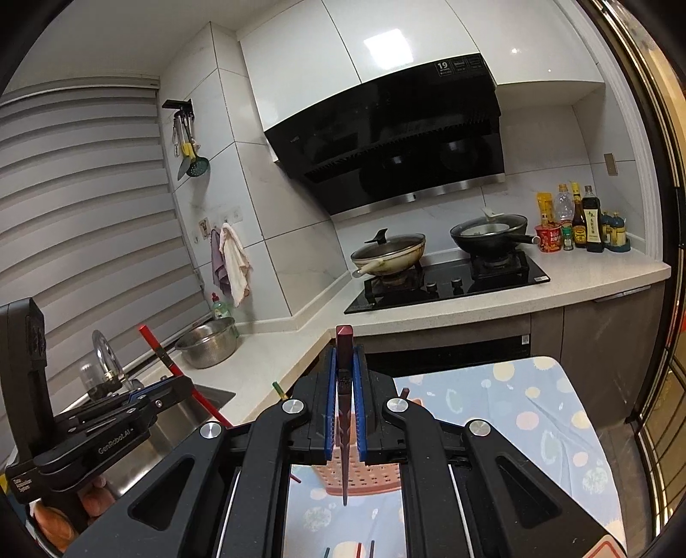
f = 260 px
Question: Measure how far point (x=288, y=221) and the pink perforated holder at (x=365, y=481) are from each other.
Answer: 96.0 cm.

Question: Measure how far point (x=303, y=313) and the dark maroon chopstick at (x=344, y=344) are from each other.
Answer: 93.8 cm.

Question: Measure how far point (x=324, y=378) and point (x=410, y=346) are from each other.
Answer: 78.9 cm.

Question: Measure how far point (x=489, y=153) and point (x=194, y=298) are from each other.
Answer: 144.9 cm.

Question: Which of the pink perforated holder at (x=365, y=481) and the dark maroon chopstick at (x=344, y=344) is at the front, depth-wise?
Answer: The dark maroon chopstick.

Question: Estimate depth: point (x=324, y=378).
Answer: 9.6 cm.

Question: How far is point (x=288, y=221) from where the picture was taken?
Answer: 105.5 cm.

